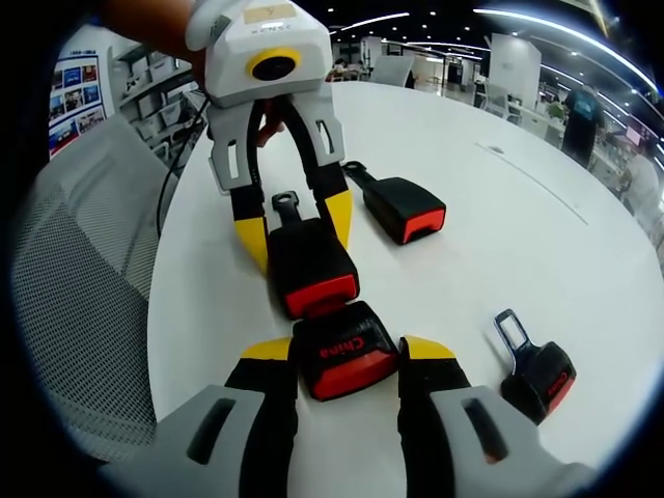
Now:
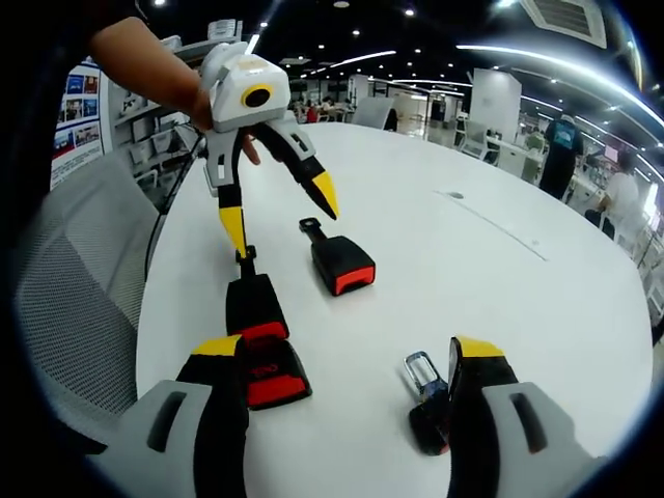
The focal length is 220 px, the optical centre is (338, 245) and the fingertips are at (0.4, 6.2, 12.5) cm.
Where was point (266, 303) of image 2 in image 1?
[325, 254]
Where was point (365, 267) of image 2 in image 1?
[436, 209]
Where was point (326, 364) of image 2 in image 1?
[405, 325]
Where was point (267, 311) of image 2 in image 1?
[329, 263]
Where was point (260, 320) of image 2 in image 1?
[324, 273]
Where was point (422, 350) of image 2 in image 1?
[509, 308]
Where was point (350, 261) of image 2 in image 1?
[417, 203]
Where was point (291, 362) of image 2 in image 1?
[374, 331]
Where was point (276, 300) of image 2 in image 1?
[341, 247]
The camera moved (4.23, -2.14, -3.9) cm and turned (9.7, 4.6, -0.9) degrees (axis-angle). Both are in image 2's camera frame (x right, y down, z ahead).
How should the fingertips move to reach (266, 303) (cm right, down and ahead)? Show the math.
In image 1: (325, 254)
Lens distortion: too large to triangulate
Depth by eye: about 18.0 cm
Right of the camera: about -6.3 cm
Down from the camera: about 5.1 cm
From the fingertips = (right, down, depth) - fingertips = (-6.3, 5.1, 18.0) - (0.4, 6.2, 12.5) = (-6.7, -1.1, 5.5) cm
Is that point where the fingertips would close? no
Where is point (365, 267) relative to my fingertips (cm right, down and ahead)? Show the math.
In image 1: (436, 209)
Lens distortion: too large to triangulate
Depth by eye: about 22.1 cm
Right of the camera = (x - centre x) * depth / focal length = (365 - 338) * 22.1 / 220 = 2.7 cm
Down from the camera = (y - centre y) * depth / focal length = (267 - 245) * 22.1 / 220 = 2.2 cm
From the fingertips = (right, down, depth) - fingertips = (2.7, 2.2, 22.1) - (0.4, 6.2, 12.5) = (2.3, -4.0, 9.6) cm
Is that point where the fingertips would close? no
